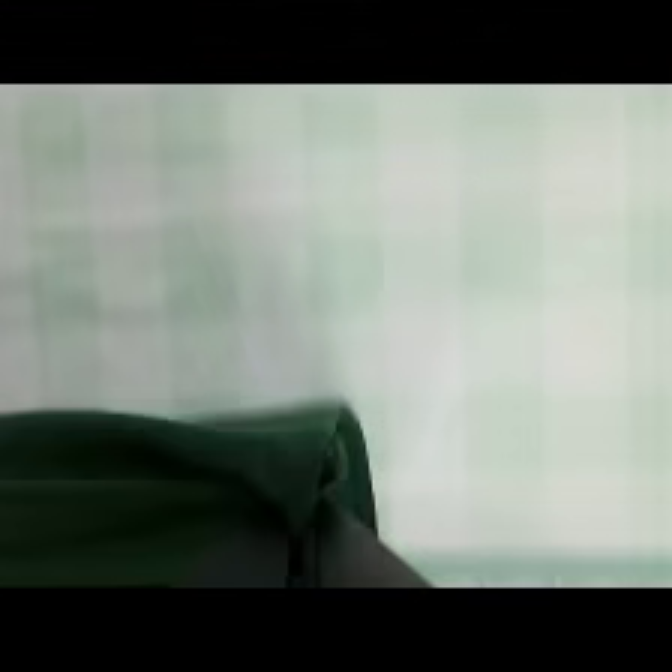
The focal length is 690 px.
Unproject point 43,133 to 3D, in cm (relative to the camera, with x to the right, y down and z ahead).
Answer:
(-14.0, -13.5, 38.8)

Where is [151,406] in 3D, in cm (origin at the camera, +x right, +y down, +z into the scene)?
(-8.1, 1.9, 39.8)

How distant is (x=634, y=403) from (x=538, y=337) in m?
0.058

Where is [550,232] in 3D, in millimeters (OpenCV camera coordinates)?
(133, -73, 354)

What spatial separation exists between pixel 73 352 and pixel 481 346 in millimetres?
233

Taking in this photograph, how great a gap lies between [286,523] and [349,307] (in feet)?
0.716

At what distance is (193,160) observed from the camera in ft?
1.244

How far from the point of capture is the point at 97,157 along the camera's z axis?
1.266ft

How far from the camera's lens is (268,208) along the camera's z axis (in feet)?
1.234

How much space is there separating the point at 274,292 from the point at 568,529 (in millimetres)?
202

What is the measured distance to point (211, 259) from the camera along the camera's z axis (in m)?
0.384

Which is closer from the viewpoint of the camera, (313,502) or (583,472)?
(313,502)

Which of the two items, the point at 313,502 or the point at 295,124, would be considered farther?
the point at 295,124

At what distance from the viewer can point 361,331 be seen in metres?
0.373

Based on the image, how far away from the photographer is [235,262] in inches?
15.04

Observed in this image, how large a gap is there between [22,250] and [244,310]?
135 millimetres

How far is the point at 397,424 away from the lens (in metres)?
0.375

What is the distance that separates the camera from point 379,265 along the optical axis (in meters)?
0.368

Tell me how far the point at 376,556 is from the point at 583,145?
0.938 ft

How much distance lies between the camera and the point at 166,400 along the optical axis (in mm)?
397
